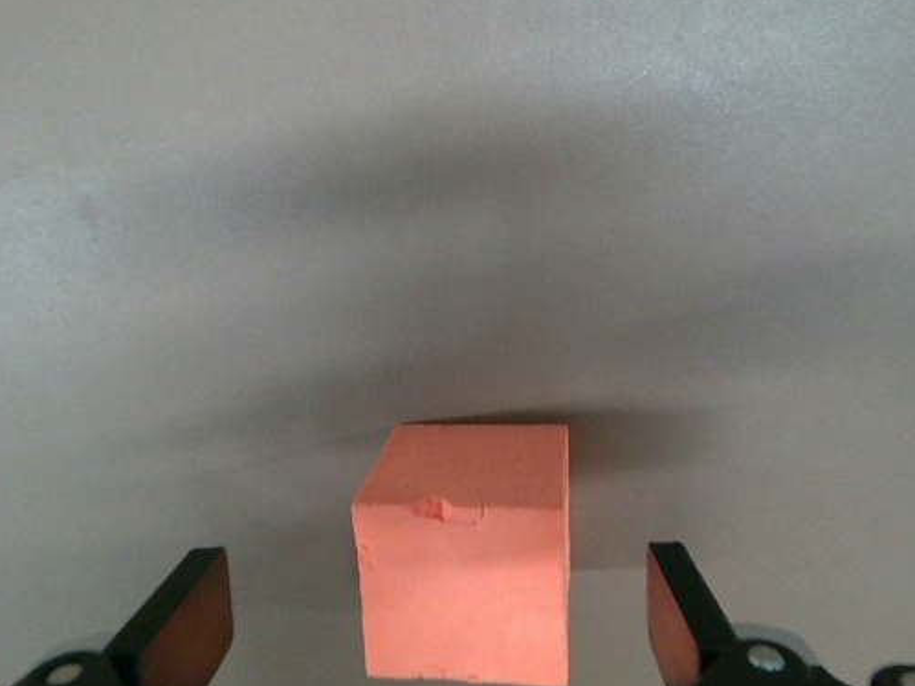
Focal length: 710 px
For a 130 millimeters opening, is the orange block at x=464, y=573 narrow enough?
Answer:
yes
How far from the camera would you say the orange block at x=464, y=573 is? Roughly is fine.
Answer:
About 21 centimeters.
